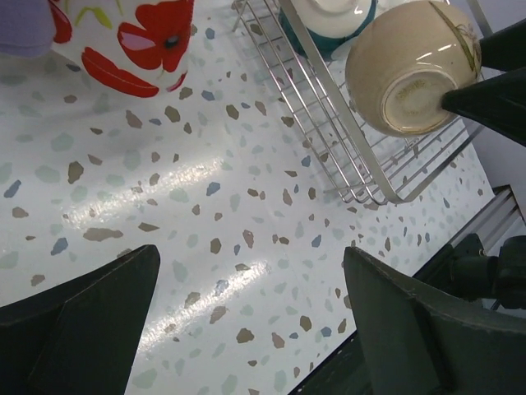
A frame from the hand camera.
I need the distance from the fingertips to the cream bowl near (x=417, y=53). (in cm) Answer in JSON.
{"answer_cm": 20.6}
how far to the dish rack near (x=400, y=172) from the fingertips
(in cm) Answer in JSON.
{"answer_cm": 42.5}
Is the robot's tool lined up with the poppy-print cloth near (x=128, y=43), allowing 4 cm of error? Answer in JSON.
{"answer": false}
Left or right: where is the purple garment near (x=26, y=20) relative to the jaws? Answer in JSON.
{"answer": "left"}
Question for the scene: gripper goes 9 cm ahead in its facing direction — is the poppy-print cloth near (x=128, y=43) still beyond it? Answer in JSON.
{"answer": true}
What advance is still needed to bring the fingertips level with the purple garment in cm? Answer in JSON.
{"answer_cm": 10.8}
